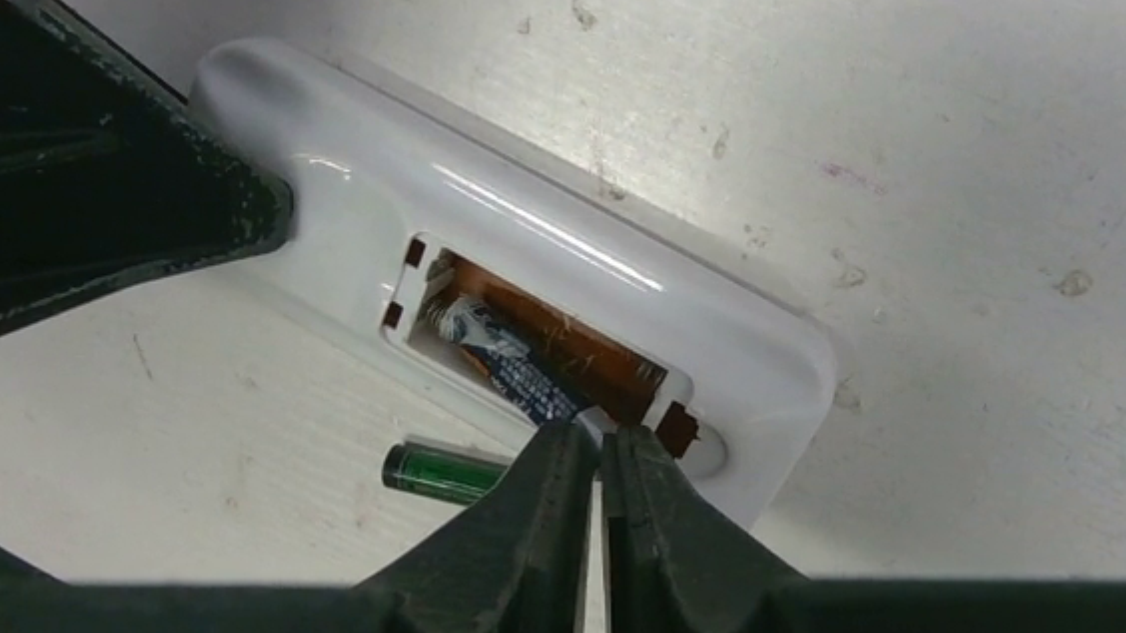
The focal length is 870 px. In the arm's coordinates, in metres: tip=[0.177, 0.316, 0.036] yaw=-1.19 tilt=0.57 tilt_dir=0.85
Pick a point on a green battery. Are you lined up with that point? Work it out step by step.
Green battery: pixel (428, 470)
Spot straight below the gripper: (595, 434)
Error right in the picture ≈ -0.045 m
Error up in the picture ≈ -0.025 m
Picture right, in the arm's axes = (cos(yaw), sin(yaw)) = (cos(-1.19), sin(-1.19)) = (0.372, -0.928)
Picture up, in the arm's axes = (-sin(yaw), cos(yaw)) = (0.928, 0.372)
Move = error right × picture right + error up × picture up = -0.045 × (0.372, -0.928) + (-0.025) × (0.928, 0.372) = (-0.040, 0.032) m
Target = tip + move = (0.177, 0.316) + (-0.040, 0.032) = (0.137, 0.348) m
Length of the move = √((-0.040)² + 0.032²) = 0.051 m
Lined up (within 0.02 m)? 0.051 ≥ 0.02, so no
